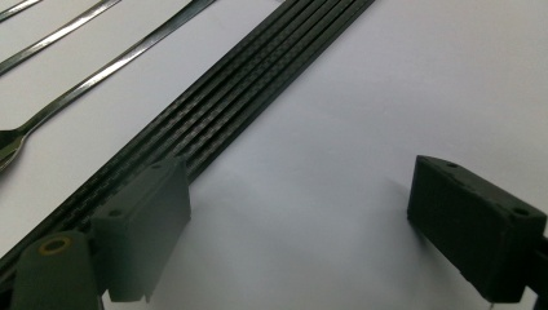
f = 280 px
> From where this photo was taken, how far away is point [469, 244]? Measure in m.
Depth: 0.067 meters.
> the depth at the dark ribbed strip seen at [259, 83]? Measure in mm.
The dark ribbed strip seen at [259, 83] sits about 128 millimeters away.
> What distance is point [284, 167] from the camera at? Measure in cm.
It's 11.1 centimeters away.
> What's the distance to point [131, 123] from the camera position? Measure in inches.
Point [131, 123] sits about 4.8 inches away.
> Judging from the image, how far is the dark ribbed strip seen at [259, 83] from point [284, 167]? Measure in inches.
Around 1.7 inches.
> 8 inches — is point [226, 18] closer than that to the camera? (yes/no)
yes
